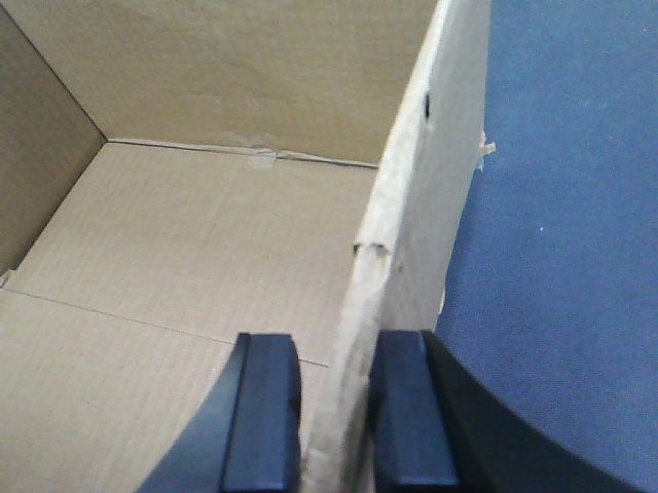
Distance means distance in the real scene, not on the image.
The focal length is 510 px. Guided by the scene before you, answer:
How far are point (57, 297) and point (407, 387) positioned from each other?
0.332 meters

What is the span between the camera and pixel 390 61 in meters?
0.283

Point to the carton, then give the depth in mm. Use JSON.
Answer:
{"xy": [207, 236], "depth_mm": 356}

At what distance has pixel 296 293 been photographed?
0.317 metres

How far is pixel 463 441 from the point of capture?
72mm

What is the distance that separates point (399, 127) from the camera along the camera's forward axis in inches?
4.49

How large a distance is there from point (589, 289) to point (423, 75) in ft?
1.069

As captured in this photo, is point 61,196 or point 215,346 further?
point 61,196

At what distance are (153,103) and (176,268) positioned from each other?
12.9cm

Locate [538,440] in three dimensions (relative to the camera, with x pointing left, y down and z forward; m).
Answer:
(-0.029, 0.030, 0.072)

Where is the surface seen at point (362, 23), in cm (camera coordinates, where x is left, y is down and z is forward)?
(-1.7, -10.7, 26.5)

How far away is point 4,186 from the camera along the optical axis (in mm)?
362

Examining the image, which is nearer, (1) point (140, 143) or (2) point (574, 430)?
(2) point (574, 430)

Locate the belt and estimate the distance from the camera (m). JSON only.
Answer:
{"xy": [555, 227], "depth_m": 0.417}

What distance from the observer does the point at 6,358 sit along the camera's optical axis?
1.135 feet

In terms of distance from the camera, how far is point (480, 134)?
29.6 centimetres

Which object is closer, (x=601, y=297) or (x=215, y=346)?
(x=215, y=346)

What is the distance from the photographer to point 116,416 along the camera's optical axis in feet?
0.966

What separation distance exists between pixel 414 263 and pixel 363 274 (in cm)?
4.4
